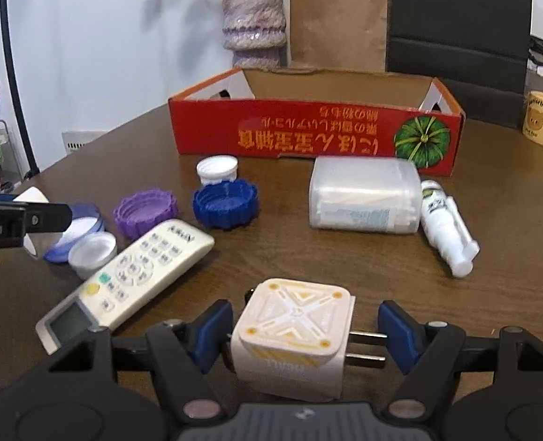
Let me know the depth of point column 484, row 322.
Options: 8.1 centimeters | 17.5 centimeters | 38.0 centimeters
17.5 centimeters
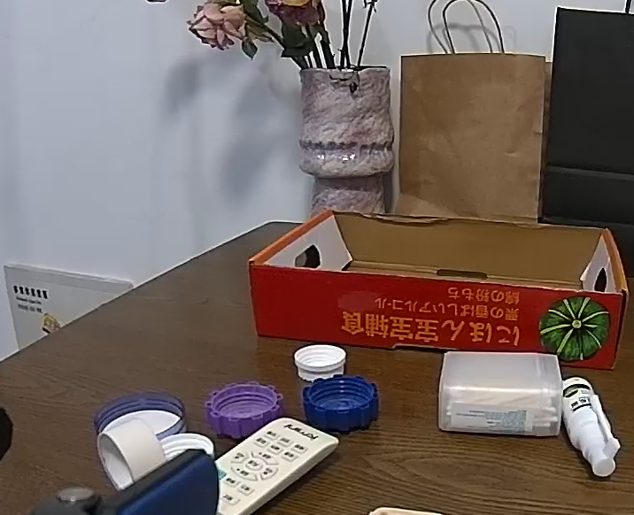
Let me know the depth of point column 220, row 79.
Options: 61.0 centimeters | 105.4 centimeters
105.4 centimeters
